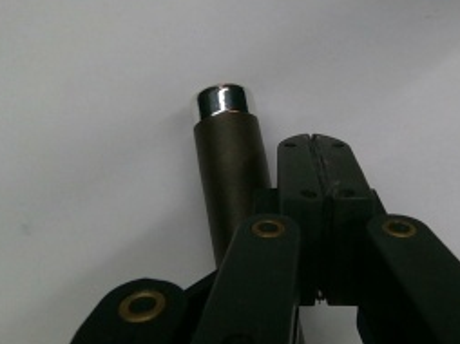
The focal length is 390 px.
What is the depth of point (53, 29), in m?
0.133
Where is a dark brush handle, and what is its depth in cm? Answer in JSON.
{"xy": [232, 169], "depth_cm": 10.7}
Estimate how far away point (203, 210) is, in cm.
11.9
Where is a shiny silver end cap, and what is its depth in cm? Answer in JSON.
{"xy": [221, 98], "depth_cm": 11.6}
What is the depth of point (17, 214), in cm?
11.4
